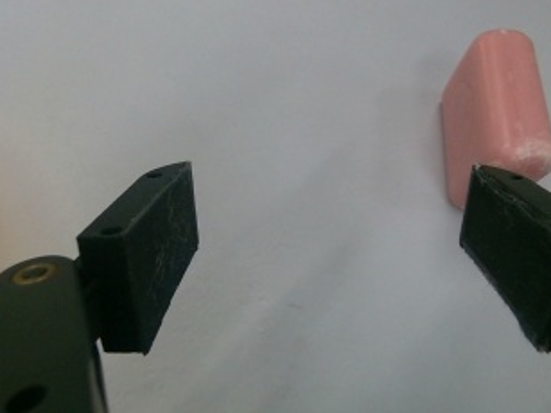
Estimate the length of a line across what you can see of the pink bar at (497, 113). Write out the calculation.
Physical span ≈ 5.2 cm
Opposite edges: (444, 126), (544, 103)
Span in the image = √((544 - 444)² + (126 - 103)²) = 103 px
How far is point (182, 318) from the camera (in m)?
0.176
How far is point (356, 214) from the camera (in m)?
0.200
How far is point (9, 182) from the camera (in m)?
0.200
